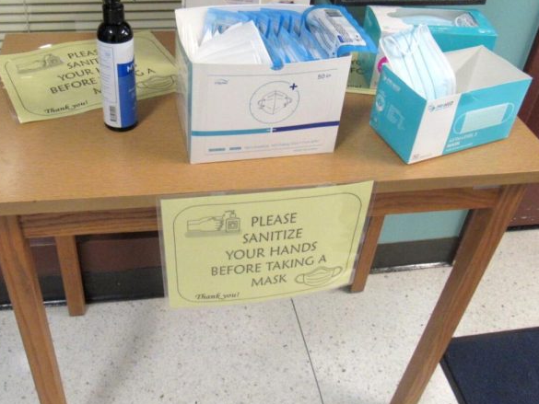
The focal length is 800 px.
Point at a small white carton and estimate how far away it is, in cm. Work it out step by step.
Location: (256, 102)
Endpoints: (179, 89), (339, 115)
Size in the image = √((339 − 179)² + (115 − 89)²) = 162 px
Real size ≈ 20.9 cm
Depth = focal length × real size / size in the image = 800 × 20.9 / 162 = 103.2 cm
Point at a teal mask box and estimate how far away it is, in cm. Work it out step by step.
Location: (451, 111)
Endpoints: (374, 130), (531, 80)
Size in the image = √((531 − 374)² + (130 − 80)²) = 165 px
Real size ≈ 22.3 cm
Depth = focal length × real size / size in the image = 800 × 22.3 / 165 = 108.1 cm
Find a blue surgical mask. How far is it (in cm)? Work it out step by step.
Location: (419, 62)
Endpoints: (392, 34), (450, 94)
Size in the image = √((450 − 392)² + (94 − 34)²) = 83 px
Real size ≈ 11.4 cm
Depth = focal length × real size / size in the image = 800 × 11.4 / 83 = 109.9 cm
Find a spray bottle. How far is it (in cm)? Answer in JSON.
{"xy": [117, 56], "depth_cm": 103.4}
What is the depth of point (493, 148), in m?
1.143
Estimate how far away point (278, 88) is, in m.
1.017
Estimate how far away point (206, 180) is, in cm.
104.4
